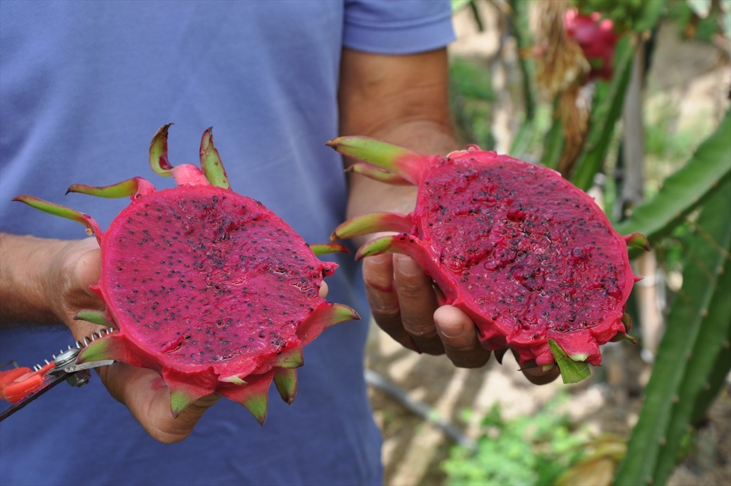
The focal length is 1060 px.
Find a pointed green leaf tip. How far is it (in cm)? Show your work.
Position in the image: (382, 156)
Opposite edges: (328, 141), (424, 167)
Size in pixels = sqrt((424 - 328)**2 + (167 - 141)**2) = 99 px
Physical size ~ 4.6 cm
Depth = focal length * physical size / size in pixels = 1060 * 4.6 / 99 = 49.3 cm
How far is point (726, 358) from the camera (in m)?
0.607
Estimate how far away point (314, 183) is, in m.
0.554
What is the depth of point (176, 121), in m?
0.503
